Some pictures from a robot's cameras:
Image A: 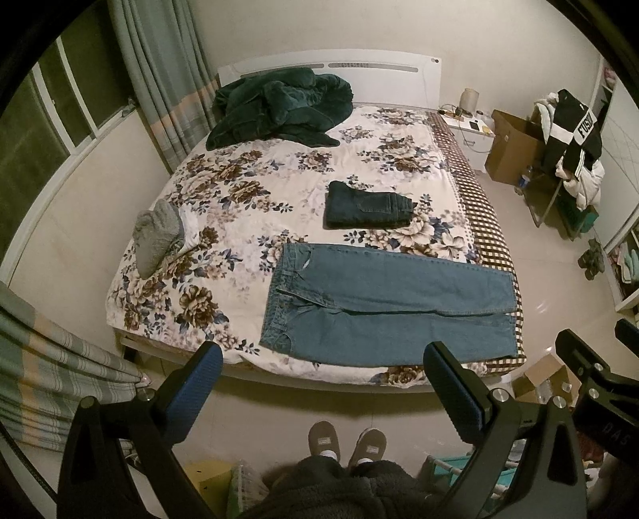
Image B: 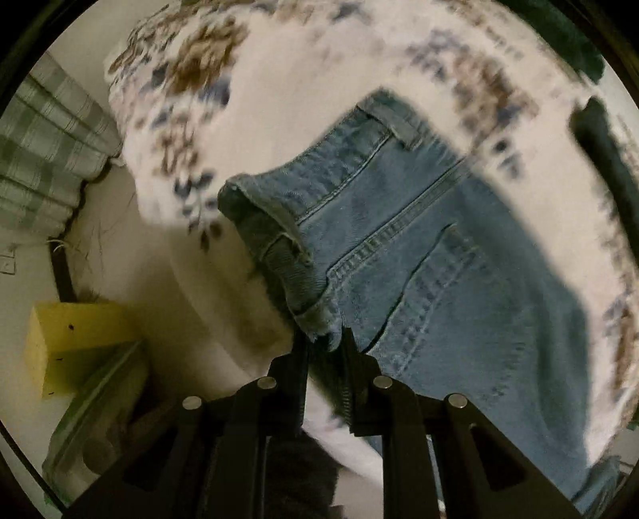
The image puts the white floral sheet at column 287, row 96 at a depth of 18 cm.
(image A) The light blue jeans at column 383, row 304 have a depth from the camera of 71 cm.
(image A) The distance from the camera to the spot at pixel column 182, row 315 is 77 cm.
